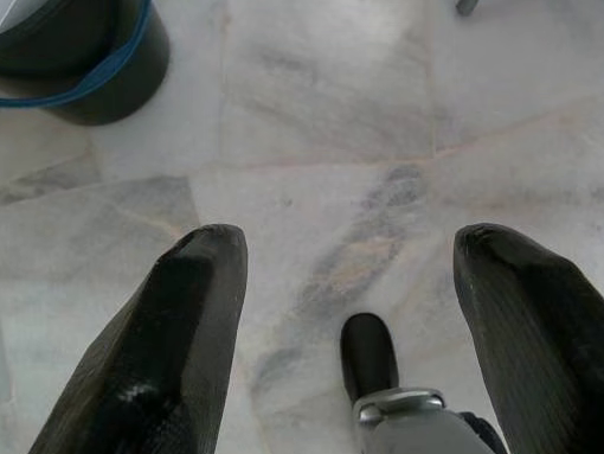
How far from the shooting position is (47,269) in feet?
2.37

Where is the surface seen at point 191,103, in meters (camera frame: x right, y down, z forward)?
(-0.170, -0.188, 0.736)

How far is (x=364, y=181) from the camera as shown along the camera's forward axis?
687 millimetres

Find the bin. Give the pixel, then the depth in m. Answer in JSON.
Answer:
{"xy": [111, 75], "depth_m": 0.598}

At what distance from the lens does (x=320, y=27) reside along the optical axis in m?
0.73

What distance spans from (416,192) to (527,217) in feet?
0.52

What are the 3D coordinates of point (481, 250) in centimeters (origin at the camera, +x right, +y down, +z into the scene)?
(3.2, 0.4, 8.6)

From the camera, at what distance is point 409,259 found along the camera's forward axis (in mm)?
663

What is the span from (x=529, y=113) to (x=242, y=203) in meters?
0.44

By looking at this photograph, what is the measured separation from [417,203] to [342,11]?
1.063 ft

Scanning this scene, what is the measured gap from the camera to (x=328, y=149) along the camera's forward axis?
2.296 ft

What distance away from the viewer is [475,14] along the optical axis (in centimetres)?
71.6

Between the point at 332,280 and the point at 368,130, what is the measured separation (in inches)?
8.79

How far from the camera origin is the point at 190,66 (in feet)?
2.45

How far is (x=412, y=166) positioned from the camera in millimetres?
684
